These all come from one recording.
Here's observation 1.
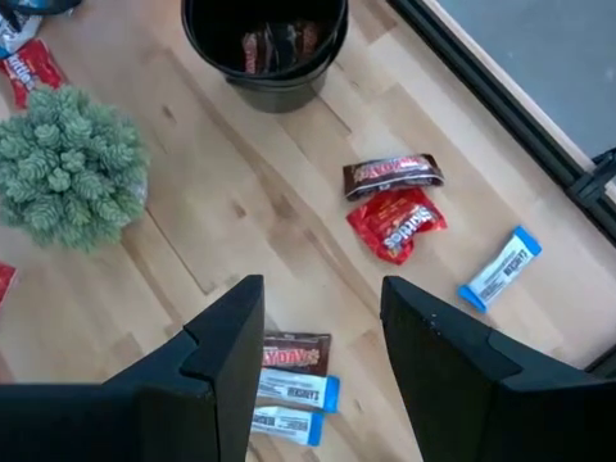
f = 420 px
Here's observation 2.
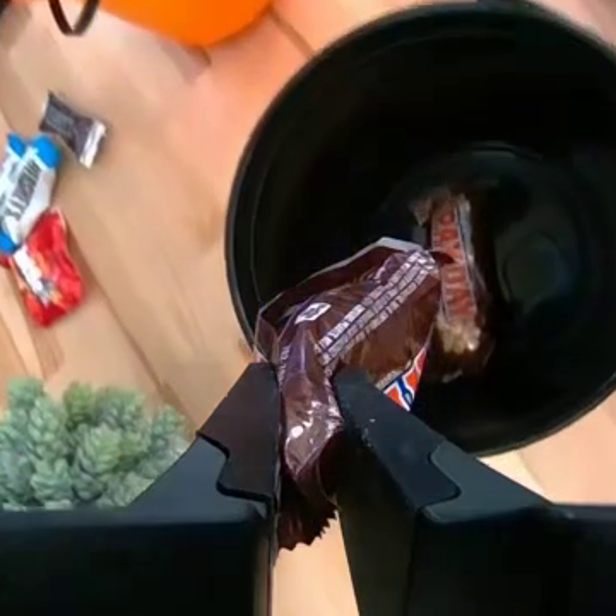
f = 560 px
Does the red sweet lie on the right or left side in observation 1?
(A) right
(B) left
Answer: (A)
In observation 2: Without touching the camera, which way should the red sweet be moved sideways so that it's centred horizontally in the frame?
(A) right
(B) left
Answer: (A)
